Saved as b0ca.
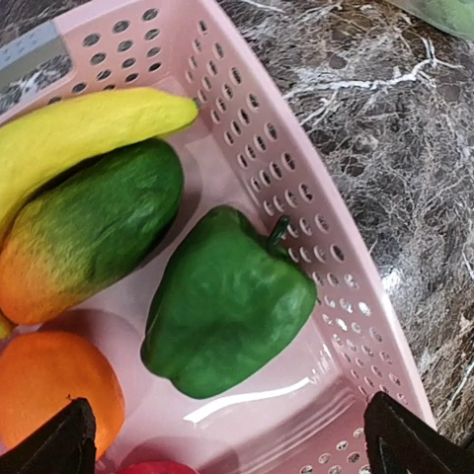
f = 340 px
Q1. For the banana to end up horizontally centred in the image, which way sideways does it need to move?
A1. right

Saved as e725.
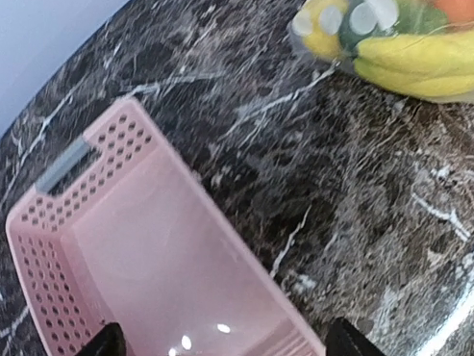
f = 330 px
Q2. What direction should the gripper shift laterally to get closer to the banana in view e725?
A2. right

